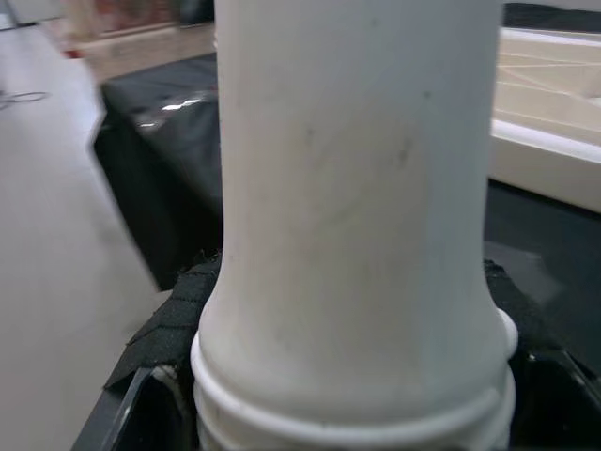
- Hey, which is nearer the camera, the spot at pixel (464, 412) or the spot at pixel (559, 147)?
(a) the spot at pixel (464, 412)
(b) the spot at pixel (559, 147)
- (a)
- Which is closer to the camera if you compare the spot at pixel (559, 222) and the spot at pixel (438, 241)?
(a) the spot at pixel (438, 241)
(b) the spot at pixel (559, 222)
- (a)
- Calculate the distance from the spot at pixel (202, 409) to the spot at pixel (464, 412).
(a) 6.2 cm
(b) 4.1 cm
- (b)
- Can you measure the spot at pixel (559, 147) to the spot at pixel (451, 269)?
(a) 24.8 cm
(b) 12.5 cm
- (a)
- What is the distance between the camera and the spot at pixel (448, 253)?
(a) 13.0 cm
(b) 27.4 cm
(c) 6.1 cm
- (c)
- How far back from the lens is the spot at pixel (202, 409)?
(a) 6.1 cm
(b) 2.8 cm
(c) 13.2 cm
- (a)
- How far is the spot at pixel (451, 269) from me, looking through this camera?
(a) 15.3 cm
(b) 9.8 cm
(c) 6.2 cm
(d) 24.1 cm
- (c)
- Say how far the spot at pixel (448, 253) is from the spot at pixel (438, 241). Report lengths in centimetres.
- 0.3 cm
